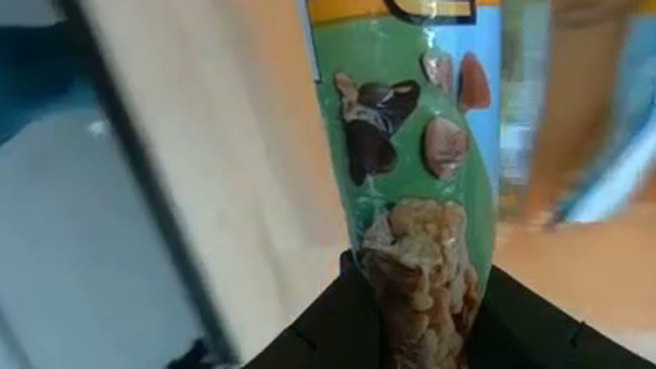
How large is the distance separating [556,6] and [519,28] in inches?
0.66

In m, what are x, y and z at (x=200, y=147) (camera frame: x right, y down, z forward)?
(-0.065, -0.019, 0.311)

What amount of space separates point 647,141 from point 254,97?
6.66 inches

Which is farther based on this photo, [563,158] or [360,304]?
[563,158]

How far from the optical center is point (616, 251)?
0.712 feet

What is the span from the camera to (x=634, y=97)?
0.612 ft

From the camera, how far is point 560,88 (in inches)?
8.42

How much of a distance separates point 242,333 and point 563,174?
211 mm

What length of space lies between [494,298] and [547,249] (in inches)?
6.21

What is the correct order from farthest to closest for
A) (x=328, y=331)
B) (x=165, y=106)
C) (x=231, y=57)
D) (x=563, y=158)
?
1. (x=165, y=106)
2. (x=231, y=57)
3. (x=563, y=158)
4. (x=328, y=331)

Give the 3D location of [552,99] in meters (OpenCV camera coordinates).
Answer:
(0.084, -0.032, 0.216)

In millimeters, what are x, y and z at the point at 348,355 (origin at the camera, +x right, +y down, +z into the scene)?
(2, 19, 68)

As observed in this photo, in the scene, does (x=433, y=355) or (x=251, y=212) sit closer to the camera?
(x=433, y=355)

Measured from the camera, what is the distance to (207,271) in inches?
13.49

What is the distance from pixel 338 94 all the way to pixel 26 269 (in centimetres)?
162.1

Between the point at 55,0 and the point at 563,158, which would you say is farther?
the point at 55,0

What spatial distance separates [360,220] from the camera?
8.4 centimetres

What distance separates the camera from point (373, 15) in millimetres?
75

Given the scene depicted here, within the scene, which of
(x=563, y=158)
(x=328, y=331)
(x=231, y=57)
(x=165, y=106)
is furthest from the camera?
(x=165, y=106)

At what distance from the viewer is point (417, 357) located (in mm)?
83

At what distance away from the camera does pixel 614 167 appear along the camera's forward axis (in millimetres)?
195

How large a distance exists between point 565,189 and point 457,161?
15.1cm

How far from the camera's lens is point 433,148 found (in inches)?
3.12
